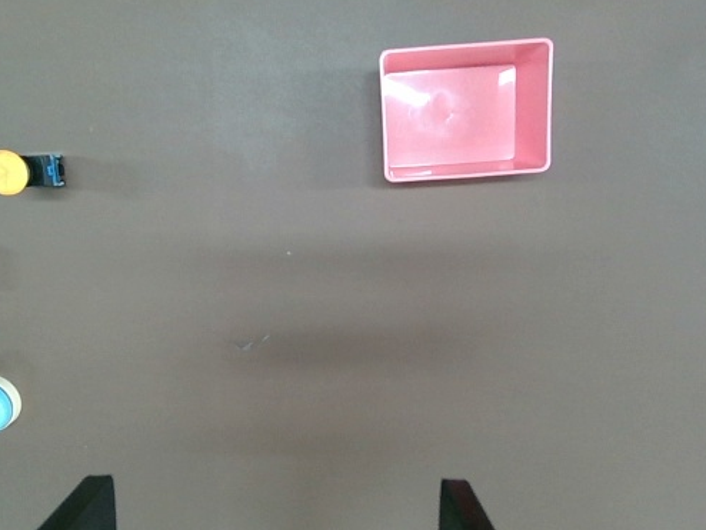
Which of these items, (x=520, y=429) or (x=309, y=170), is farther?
(x=520, y=429)

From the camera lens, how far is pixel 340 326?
0.583 meters

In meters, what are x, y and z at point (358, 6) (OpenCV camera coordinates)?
(0.004, -0.239, 0.523)

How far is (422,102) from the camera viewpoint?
0.542 meters

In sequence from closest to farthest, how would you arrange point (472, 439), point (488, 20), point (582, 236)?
1. point (488, 20)
2. point (582, 236)
3. point (472, 439)

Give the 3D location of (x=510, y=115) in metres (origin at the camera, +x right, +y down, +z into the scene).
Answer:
(0.151, -0.144, 0.548)

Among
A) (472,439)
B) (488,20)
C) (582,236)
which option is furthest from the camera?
(472,439)

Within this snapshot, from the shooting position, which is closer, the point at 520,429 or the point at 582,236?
the point at 582,236

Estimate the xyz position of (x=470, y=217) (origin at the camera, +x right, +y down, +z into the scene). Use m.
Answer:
(0.118, -0.047, 0.568)

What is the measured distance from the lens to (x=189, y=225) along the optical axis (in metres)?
0.554

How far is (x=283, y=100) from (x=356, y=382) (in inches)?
11.79

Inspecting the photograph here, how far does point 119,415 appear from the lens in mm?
590

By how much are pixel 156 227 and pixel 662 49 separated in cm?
51.7

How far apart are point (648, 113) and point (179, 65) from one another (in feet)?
1.487

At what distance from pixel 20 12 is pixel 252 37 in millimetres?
218

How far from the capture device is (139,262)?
55.8 centimetres

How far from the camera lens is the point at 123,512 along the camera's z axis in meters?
0.614

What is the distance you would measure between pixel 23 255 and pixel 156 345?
0.539ft

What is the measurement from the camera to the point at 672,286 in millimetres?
592

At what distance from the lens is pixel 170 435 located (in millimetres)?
597

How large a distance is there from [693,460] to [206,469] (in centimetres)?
55.2

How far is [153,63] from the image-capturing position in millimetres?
523

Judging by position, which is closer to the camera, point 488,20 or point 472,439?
point 488,20
